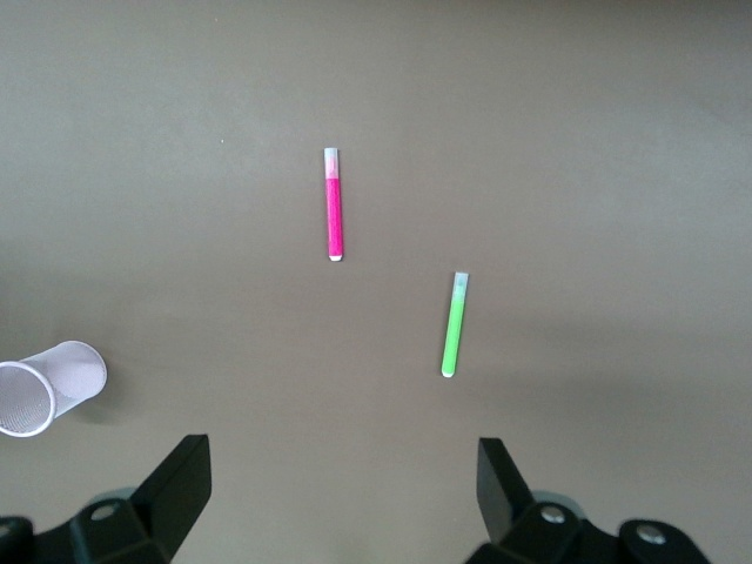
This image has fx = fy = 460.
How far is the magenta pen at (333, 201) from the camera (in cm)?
54.7
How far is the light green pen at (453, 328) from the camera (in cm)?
57.4
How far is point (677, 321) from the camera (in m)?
0.55
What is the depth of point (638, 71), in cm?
50.4
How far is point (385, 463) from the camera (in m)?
0.60
